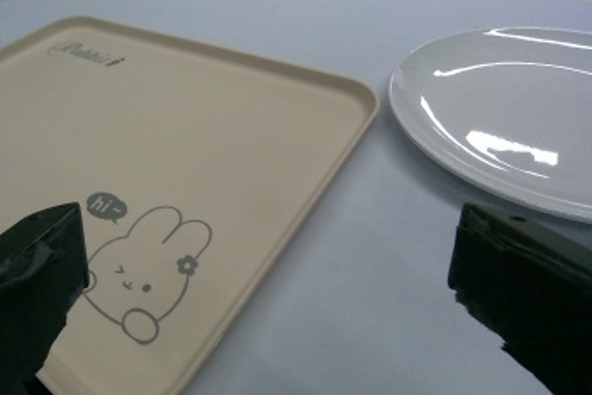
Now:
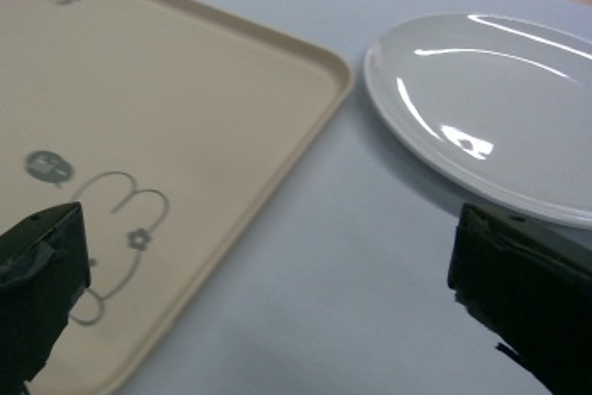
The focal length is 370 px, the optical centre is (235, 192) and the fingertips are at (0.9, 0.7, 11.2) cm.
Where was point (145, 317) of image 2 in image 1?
[195, 335]
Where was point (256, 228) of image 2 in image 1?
[294, 248]
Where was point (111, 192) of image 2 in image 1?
[160, 225]
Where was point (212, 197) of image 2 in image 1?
[251, 223]
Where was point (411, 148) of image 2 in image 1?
[440, 163]
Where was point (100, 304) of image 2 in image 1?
[156, 324]
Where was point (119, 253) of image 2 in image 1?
[171, 278]
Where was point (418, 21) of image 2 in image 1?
[437, 43]
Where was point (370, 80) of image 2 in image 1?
[395, 103]
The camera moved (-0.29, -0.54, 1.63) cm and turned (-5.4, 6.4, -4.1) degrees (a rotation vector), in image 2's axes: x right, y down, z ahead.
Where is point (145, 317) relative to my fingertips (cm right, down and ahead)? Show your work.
In image 1: (195, 335)
Lens distortion: small
Corrected for the turn = (195, 335) rotated by (5.4, -6.4, 4.1) degrees = (146, 294)
Shift in y = 294 − 317 = -23 px
Pixels from centre = 294 − 192 = 102 px
Depth = (focal length × move down − pixels from centre × move ahead) / shift = (370 × (-0.54) − 102 × 1.63) / (-23) = (-199.8 − 166.26) / (-23) = -366.06 / (-23) = 15.9 cm
Right of the camera = (x − centre x) × depth / focal length = (145 − 235) × 15.9 / 370 = -3.9 cm
Down from the camera = (y − centre y) × depth / focal length = (317 − 192) × 15.9 / 370 = 5.4 cm
From the fingertips = (right, down, depth) − fingertips = (-3.9, 5.4, 15.9) − (0.9, 0.7, 11.2) = (-4.8, 4.7, 4.7) cm
Is that point where the fingertips would close? no
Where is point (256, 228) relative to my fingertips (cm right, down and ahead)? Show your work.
In image 1: (294, 248)
Lens distortion: small
Corrected for the turn = (294, 248) rotated by (5.4, -6.4, 4.1) degrees = (249, 215)
Shift in y = 215 − 228 = -13 px
Pixels from centre = 215 − 192 = 23 px
Depth = (focal length × move down − pixels from centre × move ahead) / shift = (370 × (-0.54) − 23 × 1.63) / (-13) = (-199.8 − 37.49) / (-13) = -237.29 / (-13) = 18.3 cm
Right of the camera = (x − centre x) × depth / focal length = (256 − 235) × 18.3 / 370 = 1.0 cm
Down from the camera = (y − centre y) × depth / focal length = (228 − 192) × 18.3 / 370 = 1.8 cm
From the fingertips = (right, down, depth) − fingertips = (1.0, 1.8, 18.3) − (0.9, 0.7, 11.2) = (0.1, 1.1, 7.1) cm
Is that point where the fingertips would close? no
